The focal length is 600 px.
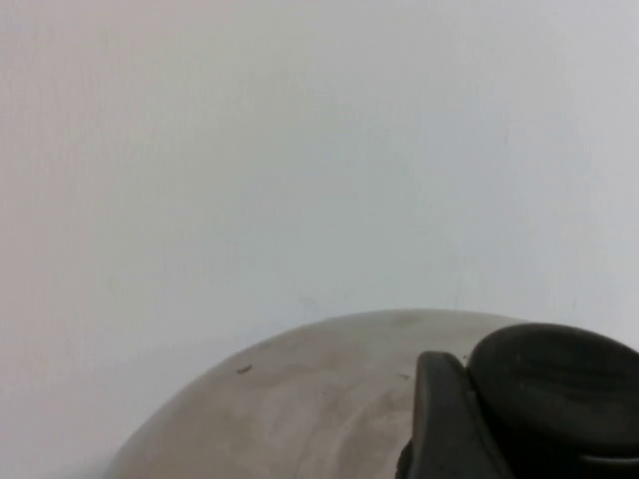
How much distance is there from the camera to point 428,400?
0.092 m

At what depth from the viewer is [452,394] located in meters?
0.093

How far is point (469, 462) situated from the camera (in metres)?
0.075

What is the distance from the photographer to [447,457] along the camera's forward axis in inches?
3.01

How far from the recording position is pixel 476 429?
0.083 m
